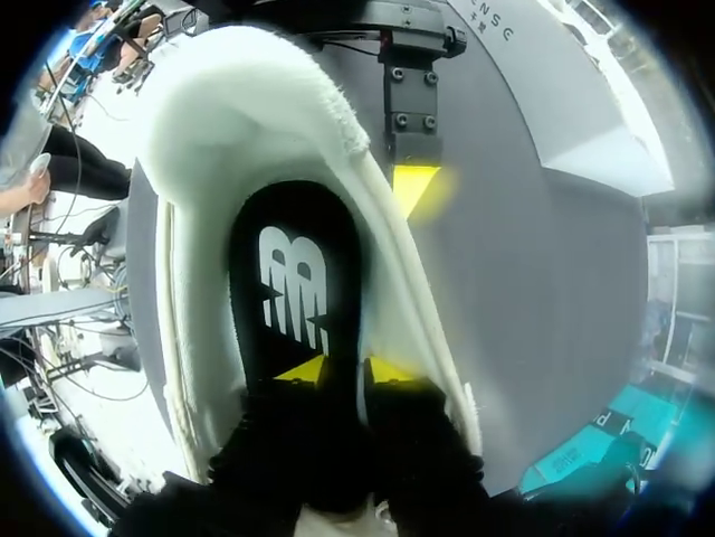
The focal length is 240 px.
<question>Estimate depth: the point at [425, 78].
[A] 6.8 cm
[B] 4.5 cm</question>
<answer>[A] 6.8 cm</answer>
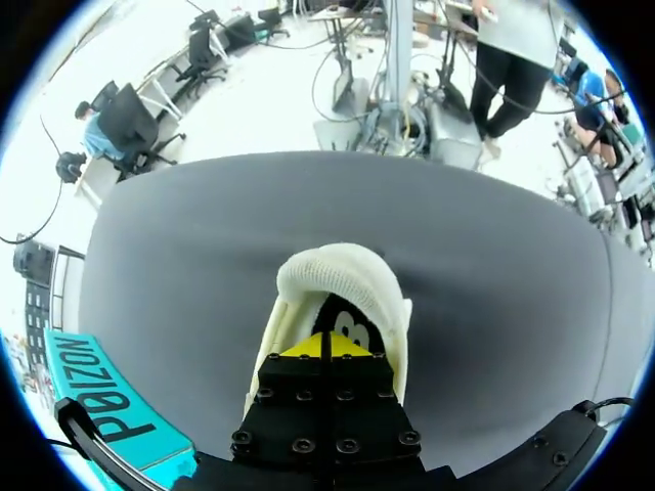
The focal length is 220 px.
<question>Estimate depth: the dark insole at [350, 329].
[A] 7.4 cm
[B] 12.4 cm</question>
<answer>[B] 12.4 cm</answer>
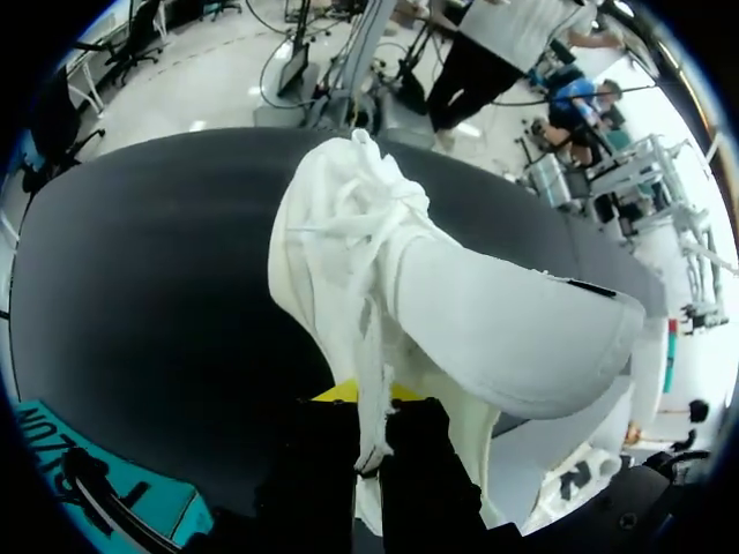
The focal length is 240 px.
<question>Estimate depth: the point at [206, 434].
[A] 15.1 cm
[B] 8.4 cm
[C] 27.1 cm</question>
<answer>[A] 15.1 cm</answer>
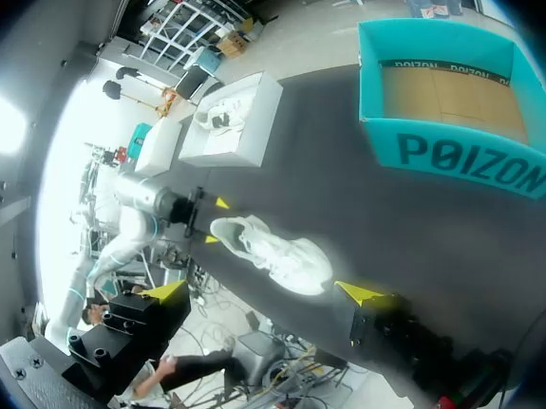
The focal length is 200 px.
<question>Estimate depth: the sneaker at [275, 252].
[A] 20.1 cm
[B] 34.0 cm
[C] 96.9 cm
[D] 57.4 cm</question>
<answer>[B] 34.0 cm</answer>
